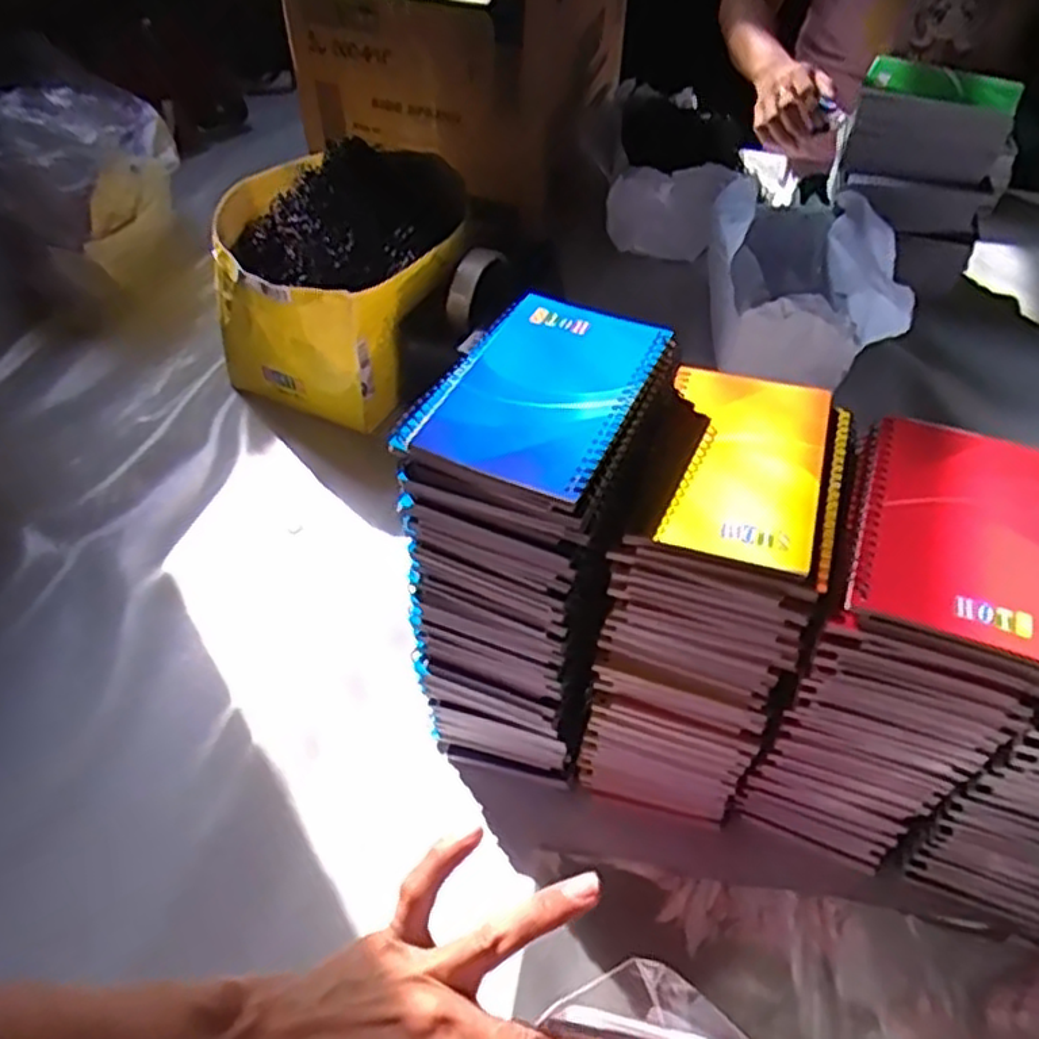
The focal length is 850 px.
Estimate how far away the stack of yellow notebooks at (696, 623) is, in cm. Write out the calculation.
Edge pixels: (765, 380), (658, 808)
Physical size ≈ 25.1 cm
Size in the image = √((765 − 658)² + (808 − 380)²) = 441 px
Depth = focal length × physical size ÷ size in the image = 850 × 25.1 ÷ 441 = 48.4 cm
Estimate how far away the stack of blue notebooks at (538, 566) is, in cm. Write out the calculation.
Edge pixels: (569, 301), (452, 757)
Physical size ≈ 27.3 cm
Size in the image = √((569 − 452)² + (757 − 301)²) = 471 px
Depth = focal length × physical size ÷ size in the image = 850 × 27.3 ÷ 471 = 49.3 cm
